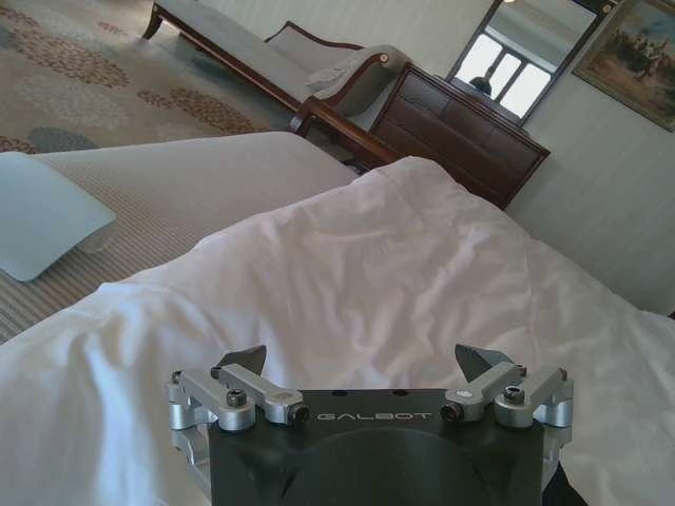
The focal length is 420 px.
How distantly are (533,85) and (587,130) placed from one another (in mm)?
507

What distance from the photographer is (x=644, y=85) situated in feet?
9.121

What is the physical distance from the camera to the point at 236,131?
101.73 inches

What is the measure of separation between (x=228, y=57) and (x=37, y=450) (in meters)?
3.124

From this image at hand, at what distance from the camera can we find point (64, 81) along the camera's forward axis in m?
1.974

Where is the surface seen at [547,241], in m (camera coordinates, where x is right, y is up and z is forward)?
(1.662, 0.128, 3.287)

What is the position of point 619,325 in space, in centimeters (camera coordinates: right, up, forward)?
(76.5, -18.3, 112.2)

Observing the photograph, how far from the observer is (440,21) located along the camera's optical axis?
306.9 cm

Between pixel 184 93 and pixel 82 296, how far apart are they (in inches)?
96.57

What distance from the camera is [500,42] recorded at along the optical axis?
2.962 metres

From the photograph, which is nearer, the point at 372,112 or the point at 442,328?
the point at 442,328

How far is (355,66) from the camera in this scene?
2719 mm

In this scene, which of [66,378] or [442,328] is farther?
[442,328]

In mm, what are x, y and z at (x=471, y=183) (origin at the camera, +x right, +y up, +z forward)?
(937, 521, 2917)

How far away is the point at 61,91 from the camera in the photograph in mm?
1895

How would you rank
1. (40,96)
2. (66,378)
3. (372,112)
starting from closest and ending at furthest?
1. (66,378)
2. (40,96)
3. (372,112)

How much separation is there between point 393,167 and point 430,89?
1895mm

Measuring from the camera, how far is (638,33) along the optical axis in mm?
2708

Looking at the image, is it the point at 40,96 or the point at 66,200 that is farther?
the point at 40,96

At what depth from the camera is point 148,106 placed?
222.8 centimetres

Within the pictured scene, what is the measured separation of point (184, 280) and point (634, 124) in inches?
135.94

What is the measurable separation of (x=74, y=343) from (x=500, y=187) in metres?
2.938

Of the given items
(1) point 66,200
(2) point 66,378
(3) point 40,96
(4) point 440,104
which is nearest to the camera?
(2) point 66,378
